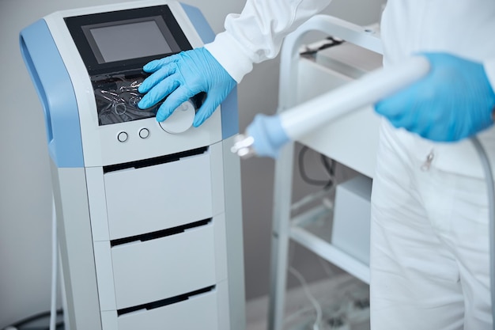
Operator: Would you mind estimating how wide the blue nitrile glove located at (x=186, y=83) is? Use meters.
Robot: 0.111 meters
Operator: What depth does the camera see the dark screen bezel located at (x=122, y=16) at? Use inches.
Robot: 66.9 inches
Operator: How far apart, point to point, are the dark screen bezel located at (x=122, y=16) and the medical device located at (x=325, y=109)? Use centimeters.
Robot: 55.9 centimeters
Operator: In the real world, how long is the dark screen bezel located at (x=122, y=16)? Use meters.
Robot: 0.165 meters
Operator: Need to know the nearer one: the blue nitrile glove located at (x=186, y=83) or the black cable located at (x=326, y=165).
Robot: The blue nitrile glove
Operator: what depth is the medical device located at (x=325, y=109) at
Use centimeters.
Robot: 125.0 centimeters
